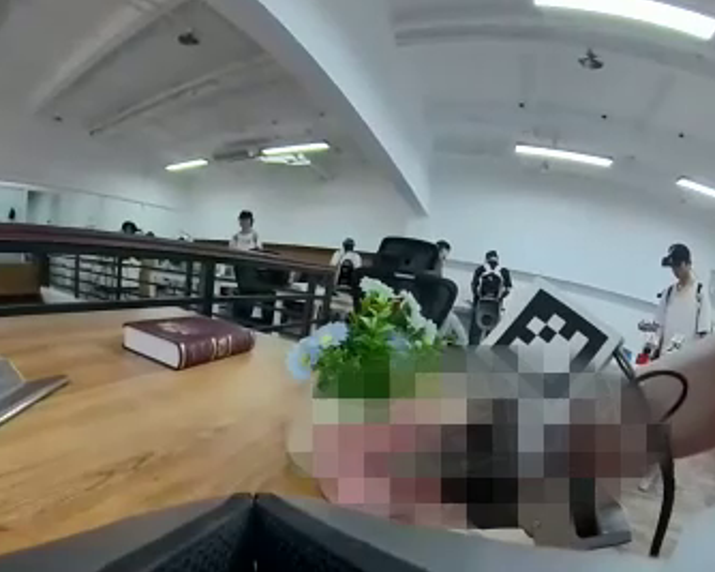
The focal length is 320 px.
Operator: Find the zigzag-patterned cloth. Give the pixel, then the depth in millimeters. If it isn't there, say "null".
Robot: null
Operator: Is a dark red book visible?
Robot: Yep.
